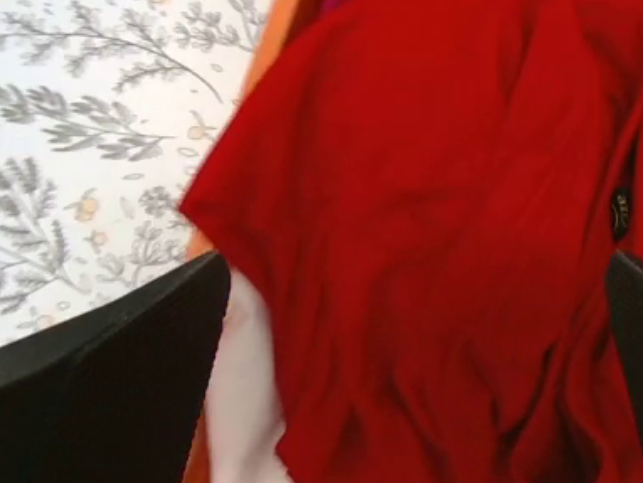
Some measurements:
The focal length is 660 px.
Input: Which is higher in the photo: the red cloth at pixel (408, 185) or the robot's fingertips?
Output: In the photo, the red cloth at pixel (408, 185) appears higher than the robot's fingertips.
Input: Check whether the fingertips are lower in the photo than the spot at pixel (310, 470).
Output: No.
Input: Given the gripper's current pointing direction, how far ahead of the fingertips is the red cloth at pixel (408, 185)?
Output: 2.0 inches in the pointing direction.
